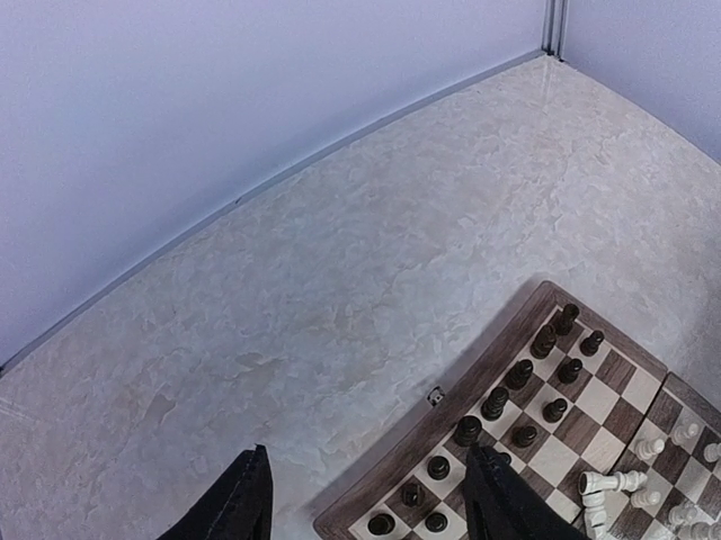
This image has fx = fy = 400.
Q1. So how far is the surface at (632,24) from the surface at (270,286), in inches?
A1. 27.2 in

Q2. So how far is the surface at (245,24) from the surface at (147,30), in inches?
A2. 4.2 in

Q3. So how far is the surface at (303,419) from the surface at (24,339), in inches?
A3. 17.7 in

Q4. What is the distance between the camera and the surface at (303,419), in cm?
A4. 32.9 cm

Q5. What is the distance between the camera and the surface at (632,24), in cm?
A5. 46.0 cm

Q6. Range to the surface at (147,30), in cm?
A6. 30.1 cm

